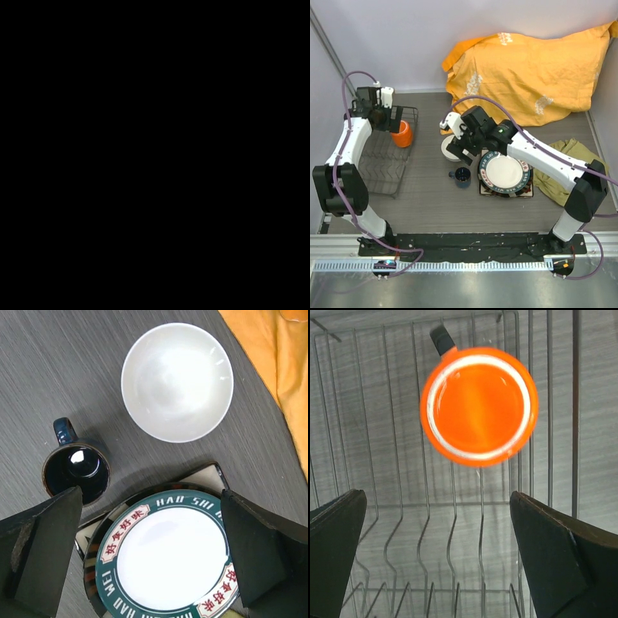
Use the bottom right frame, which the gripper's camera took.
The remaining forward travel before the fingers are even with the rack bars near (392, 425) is 5 in.
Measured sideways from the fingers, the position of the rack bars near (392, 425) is 2 in to the left.
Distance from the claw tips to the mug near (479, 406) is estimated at 3 in.
